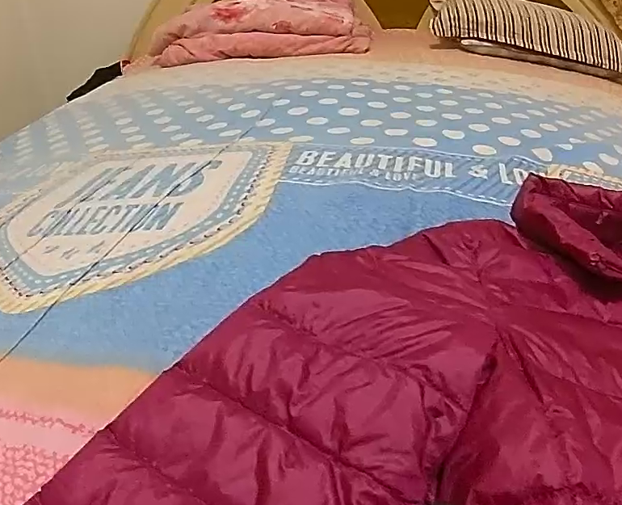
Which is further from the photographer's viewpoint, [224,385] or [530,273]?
[530,273]

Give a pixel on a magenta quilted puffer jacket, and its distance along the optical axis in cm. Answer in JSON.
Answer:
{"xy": [493, 424], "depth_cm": 18.3}

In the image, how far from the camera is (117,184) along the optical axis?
51.9 centimetres

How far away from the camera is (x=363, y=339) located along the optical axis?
0.727ft

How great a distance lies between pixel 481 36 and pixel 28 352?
131.5 cm

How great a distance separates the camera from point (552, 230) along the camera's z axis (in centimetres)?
29.8

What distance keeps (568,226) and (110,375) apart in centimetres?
30.3

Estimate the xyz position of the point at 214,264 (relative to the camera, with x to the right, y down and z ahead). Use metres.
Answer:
(-0.071, 0.009, 0.362)

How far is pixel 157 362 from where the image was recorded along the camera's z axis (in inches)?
10.88

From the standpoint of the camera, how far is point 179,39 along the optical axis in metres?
1.230

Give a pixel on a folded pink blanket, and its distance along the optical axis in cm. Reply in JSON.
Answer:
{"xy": [266, 20], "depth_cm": 118.8}

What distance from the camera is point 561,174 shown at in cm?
51.5

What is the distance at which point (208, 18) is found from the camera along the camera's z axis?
3.961 ft

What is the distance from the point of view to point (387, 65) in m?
1.018

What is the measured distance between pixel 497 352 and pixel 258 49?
1.127 m

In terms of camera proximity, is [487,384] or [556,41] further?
[556,41]

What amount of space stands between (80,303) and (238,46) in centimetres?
101.7

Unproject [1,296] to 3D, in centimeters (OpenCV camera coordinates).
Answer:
(-25.0, 2.7, 34.8)

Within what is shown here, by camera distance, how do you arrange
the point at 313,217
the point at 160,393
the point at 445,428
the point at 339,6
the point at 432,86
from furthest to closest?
1. the point at 339,6
2. the point at 432,86
3. the point at 313,217
4. the point at 160,393
5. the point at 445,428

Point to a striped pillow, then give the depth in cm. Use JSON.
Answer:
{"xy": [533, 24], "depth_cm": 117.1}
